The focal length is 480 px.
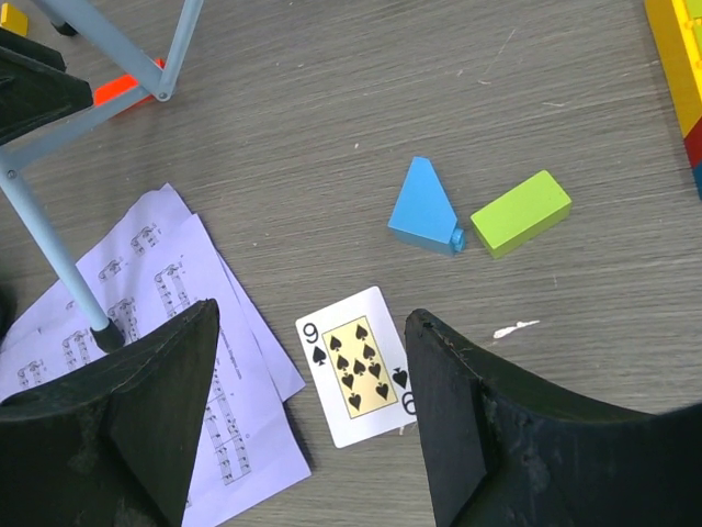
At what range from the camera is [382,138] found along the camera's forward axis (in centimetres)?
34.1

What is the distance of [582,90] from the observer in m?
0.308

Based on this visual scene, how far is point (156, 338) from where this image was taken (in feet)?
0.357

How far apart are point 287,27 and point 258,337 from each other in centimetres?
25.6

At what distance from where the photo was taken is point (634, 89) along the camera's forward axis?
30.0 cm

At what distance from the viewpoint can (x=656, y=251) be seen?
0.903ft

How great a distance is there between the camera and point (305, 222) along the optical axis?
0.343 m

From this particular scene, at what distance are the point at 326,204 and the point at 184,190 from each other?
0.418ft

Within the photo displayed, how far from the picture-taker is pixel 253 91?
1.265 ft

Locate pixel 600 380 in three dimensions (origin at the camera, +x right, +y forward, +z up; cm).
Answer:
(13.6, 26.8, -6.4)

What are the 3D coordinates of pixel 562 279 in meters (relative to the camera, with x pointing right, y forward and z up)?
(0.123, 0.286, -0.009)

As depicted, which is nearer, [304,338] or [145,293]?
[304,338]

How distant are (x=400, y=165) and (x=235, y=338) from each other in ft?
0.554

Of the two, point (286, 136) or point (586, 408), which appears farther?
point (286, 136)

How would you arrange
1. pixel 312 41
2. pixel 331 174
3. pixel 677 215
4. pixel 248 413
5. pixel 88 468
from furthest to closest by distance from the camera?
pixel 312 41 > pixel 331 174 > pixel 248 413 > pixel 677 215 > pixel 88 468

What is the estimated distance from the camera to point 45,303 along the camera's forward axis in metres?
0.397

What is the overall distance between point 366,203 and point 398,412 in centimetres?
14.0
